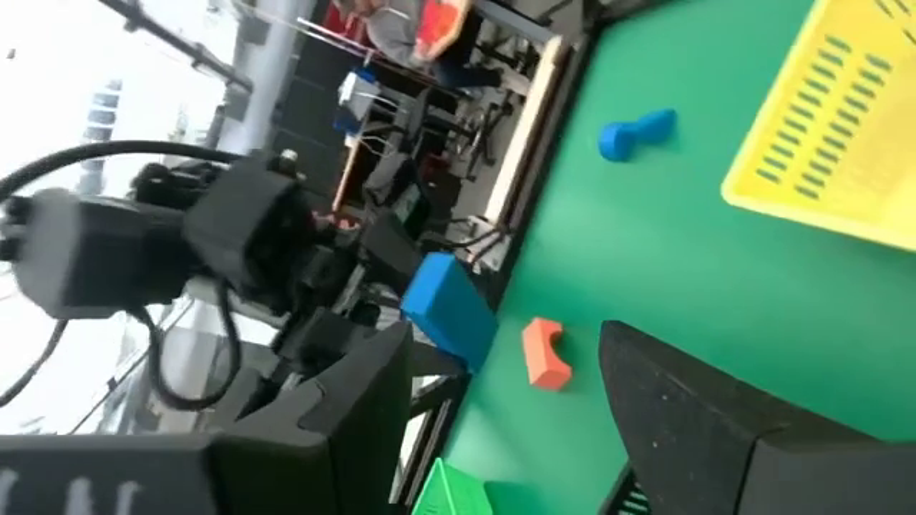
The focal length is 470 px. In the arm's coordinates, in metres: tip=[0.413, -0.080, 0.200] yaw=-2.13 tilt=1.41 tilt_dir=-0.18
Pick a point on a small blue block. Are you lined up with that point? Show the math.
Small blue block: at (627, 135)
Spot straight below the gripper: right of the picture
Offset right in the picture ≈ -0.060 m
Offset up in the picture ≈ 0.326 m
Picture right, in the arm's axes = (cos(yaw), sin(yaw)) = (cos(-2.13), sin(-2.13)) = (-0.531, -0.848)
Picture up, in the arm's axes = (-sin(yaw), cos(yaw)) = (0.848, -0.531)
Move = offset right * picture right + offset up * picture up = -0.060 * (-0.531, -0.848) + 0.326 * (0.848, -0.531) = (0.308, -0.122) m
Goal = tip + move = (0.413, -0.080) + (0.308, -0.122) = (0.721, -0.202) m
Length of the move = sqrt(0.308^2 + (-0.122)^2) = 0.331 m
Lined up (within 0.02 m)? 0.331 >= 0.02, so no
